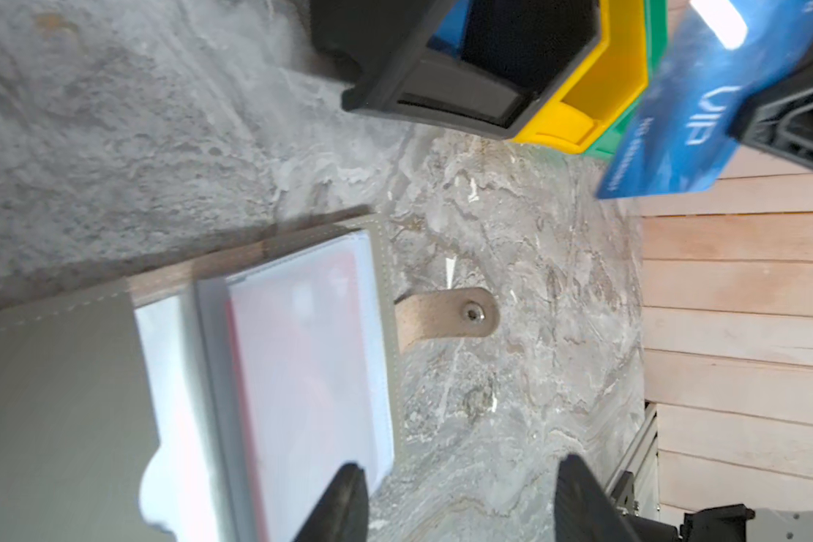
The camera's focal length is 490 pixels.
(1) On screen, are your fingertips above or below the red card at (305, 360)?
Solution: Below.
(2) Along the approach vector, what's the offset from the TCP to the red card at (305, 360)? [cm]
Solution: 6.1 cm.
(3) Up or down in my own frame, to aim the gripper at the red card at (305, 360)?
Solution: Down.
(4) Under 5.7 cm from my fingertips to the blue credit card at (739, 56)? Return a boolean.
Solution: False
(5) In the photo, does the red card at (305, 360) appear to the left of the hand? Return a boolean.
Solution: True
